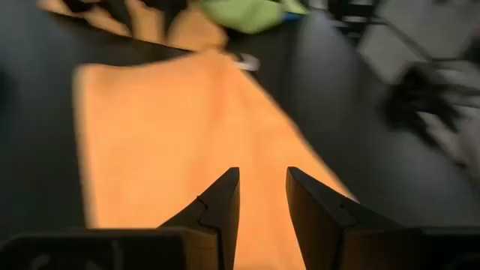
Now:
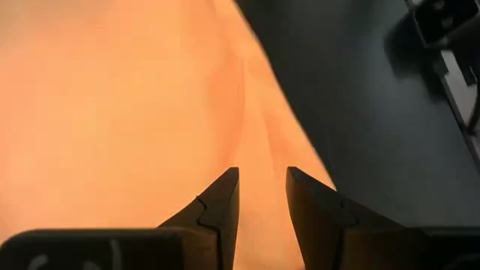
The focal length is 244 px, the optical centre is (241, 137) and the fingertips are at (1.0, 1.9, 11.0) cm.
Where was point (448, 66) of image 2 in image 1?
[427, 122]
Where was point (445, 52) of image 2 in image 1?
[421, 113]
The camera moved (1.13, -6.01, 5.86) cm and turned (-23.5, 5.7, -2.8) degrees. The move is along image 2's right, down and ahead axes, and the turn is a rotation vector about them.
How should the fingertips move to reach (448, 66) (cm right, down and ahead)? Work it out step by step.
Same point in image 1: (427, 122)
Lens distortion: small
Corrected for the turn = (427, 122) rotated by (23.5, -5.7, 2.8) degrees = (411, 27)
Shift in y = 27 - 66 = -39 px
Pixels from centre = 27 - 137 = -110 px
Depth = (focal length × move down - pixels from centre × move ahead) / shift = (244 × (-6.01) - (-110) × 5.86) / (-39) = (-1466.44 - (-644.6)) / (-39) = -821.84 / (-39) = 21.1 cm
Right of the camera ≈ 18.1 cm
Down from the camera ≈ -6.3 cm
From the fingertips = (right, down, depth) - fingertips = (18.1, -6.3, 21.1) - (1.0, 1.9, 11.0) = (17.1, -8.2, 10.1) cm
Between the fingers? no
